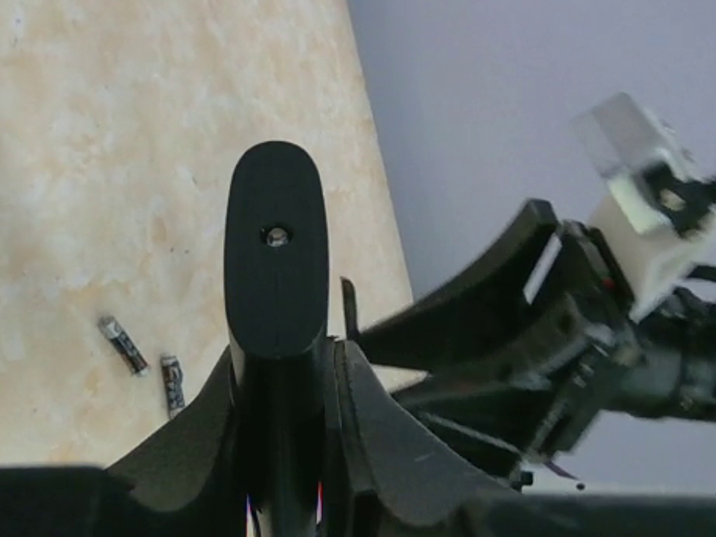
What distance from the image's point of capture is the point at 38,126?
35.1cm

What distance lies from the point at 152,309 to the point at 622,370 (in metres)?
0.28

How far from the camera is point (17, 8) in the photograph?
349 mm

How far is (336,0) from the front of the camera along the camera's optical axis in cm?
75.3

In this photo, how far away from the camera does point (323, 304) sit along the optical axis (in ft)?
0.30

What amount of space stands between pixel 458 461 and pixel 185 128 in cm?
42.1

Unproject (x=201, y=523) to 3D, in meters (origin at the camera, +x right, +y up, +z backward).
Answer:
(-0.017, -0.028, -0.072)

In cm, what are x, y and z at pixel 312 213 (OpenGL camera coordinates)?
(-0.7, 0.8, -9.8)

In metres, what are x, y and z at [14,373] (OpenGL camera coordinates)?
(-0.171, -0.052, -0.319)

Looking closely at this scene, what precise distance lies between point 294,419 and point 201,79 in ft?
1.46

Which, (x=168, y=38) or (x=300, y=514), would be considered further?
(x=168, y=38)

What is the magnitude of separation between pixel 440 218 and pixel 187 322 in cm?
48.4

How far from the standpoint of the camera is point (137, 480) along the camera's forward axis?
0.250 feet

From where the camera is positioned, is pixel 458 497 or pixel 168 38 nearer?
pixel 458 497

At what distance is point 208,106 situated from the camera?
501 mm

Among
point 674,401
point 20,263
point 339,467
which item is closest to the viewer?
point 339,467

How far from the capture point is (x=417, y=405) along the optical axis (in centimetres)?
29.3

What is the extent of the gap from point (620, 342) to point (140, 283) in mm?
279

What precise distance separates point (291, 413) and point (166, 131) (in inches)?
15.45

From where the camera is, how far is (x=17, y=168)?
0.34 metres

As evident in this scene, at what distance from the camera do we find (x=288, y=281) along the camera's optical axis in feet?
0.31

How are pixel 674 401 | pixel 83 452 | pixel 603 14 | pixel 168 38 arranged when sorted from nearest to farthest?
1. pixel 674 401
2. pixel 83 452
3. pixel 168 38
4. pixel 603 14

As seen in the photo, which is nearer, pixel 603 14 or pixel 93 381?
pixel 93 381
